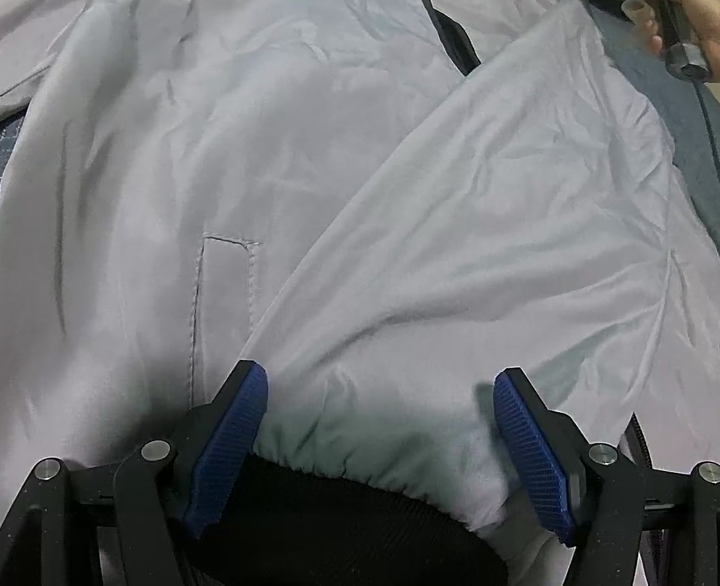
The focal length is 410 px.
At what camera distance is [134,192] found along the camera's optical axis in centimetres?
12.3

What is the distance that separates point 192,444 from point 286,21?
20.5cm

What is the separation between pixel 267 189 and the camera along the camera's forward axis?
0.145m

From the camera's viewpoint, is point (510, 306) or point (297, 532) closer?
point (297, 532)

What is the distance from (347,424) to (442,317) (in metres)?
0.053

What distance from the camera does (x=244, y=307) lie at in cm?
12.9

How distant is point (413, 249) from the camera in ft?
0.500

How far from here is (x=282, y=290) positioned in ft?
0.436

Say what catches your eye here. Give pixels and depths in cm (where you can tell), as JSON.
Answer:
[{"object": "light grey jacket", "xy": [245, 107], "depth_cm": 14.8}, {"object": "black ribbed waistband", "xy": [351, 523]}]

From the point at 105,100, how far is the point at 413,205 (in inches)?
5.15

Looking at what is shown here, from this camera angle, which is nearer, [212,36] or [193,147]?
[193,147]

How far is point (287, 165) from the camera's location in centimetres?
15.2

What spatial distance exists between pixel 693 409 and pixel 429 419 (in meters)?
0.195

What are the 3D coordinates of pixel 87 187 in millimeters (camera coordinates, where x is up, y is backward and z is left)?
(33, -114, 94)

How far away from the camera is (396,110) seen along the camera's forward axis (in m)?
0.185

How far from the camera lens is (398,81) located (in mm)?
192

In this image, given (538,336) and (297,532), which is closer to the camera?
(297,532)

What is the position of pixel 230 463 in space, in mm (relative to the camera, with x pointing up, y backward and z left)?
(-42, -91, 32)
